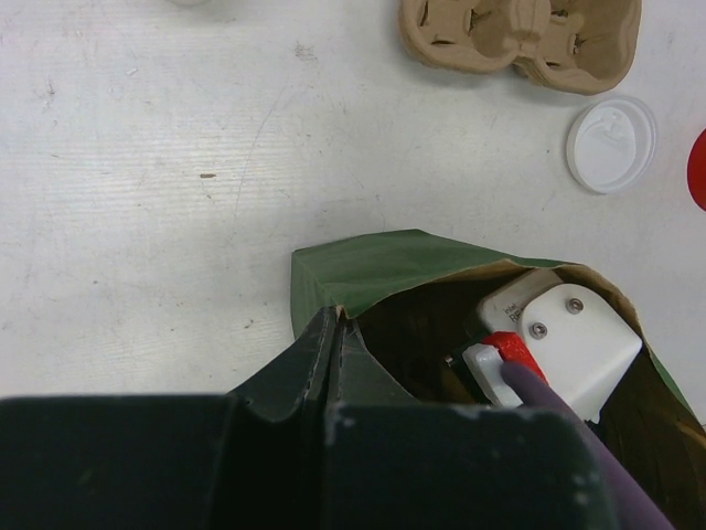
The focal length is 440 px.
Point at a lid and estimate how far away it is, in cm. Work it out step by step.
Pixel: (611, 146)
Endpoints: (611, 98), (611, 192)
Apparent span = 192 - 98 = 94 px
Real span ~ 9.1 cm
Depth = focal length * real span / apparent span = 440 * 9.1 / 94 = 42.6 cm
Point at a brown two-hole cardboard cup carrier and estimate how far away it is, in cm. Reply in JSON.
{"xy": [569, 44], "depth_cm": 39.9}
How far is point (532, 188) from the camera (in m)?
0.43
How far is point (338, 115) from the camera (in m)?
0.37
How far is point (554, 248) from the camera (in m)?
0.45
